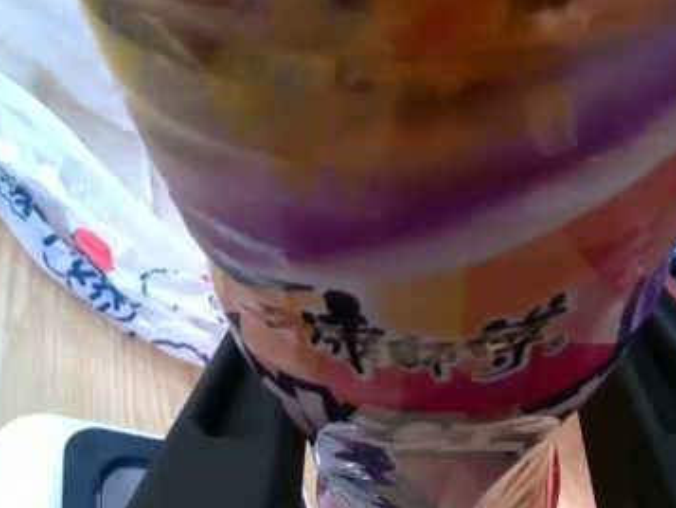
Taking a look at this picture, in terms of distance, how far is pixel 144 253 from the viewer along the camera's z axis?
305 mm

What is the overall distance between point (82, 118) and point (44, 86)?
0.095ft

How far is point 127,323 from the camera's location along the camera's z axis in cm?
30.4

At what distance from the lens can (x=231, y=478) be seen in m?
0.077

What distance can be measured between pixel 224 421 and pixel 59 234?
0.811ft

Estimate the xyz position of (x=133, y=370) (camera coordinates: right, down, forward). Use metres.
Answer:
(-0.096, 0.056, 0.301)

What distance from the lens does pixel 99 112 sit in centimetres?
45.4

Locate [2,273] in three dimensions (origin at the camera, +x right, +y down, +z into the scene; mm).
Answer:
(-146, 9, 286)

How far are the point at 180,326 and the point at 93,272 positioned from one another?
0.155 feet

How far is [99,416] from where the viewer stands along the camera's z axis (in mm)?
266

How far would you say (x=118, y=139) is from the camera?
45.2 centimetres

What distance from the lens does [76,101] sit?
44.3cm

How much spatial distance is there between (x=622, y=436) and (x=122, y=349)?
26.6 cm

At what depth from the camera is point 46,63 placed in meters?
0.420

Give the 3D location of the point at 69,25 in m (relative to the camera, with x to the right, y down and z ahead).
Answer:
(-0.170, -0.145, 0.415)

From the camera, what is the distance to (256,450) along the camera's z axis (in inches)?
3.19

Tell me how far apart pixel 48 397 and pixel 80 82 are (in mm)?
259
